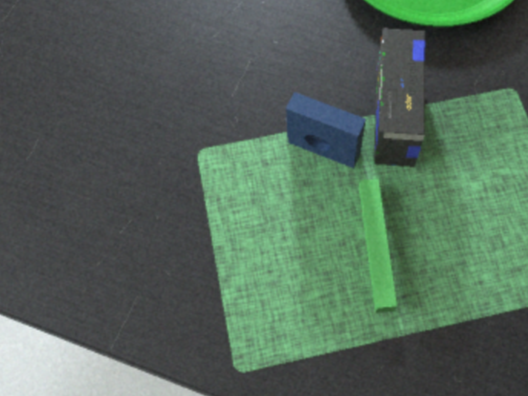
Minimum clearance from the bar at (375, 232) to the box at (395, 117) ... 24 mm
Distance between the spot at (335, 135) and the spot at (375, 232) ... 103 mm
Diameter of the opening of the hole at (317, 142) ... 29 mm
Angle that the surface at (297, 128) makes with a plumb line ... 0°
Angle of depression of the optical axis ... 67°
